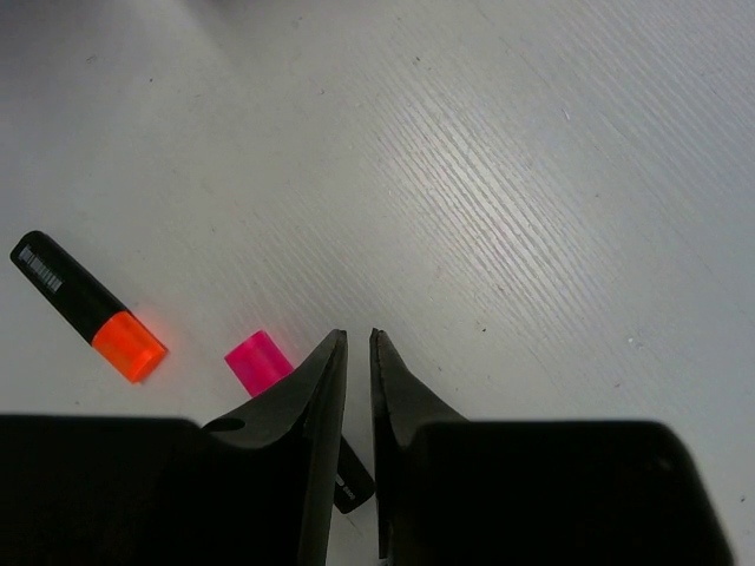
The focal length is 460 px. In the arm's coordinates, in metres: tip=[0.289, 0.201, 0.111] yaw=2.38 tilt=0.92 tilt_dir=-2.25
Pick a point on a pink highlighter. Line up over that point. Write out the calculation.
Pink highlighter: pixel (255, 360)
Where the gripper would land: (385, 326)
Offset right in the image ~ -0.067 m
Offset up in the image ~ -0.018 m
Image right, in the arm's axes = (cos(yaw), sin(yaw)) = (cos(2.38), sin(2.38)) = (-0.724, 0.690)
Image up, in the arm's axes = (-sin(yaw), cos(yaw)) = (-0.690, -0.724)
Move = offset right * image right + offset up * image up = -0.067 * (-0.724, 0.690) + (-0.018) * (-0.690, -0.724) = (0.061, -0.033) m
Target = tip + move = (0.289, 0.201) + (0.061, -0.033) = (0.350, 0.168) m
Distance to move = sqrt(0.061**2 + (-0.033)**2) = 0.069 m
Lined up already (within 0.02 m)? 0.069 >= 0.02, so no
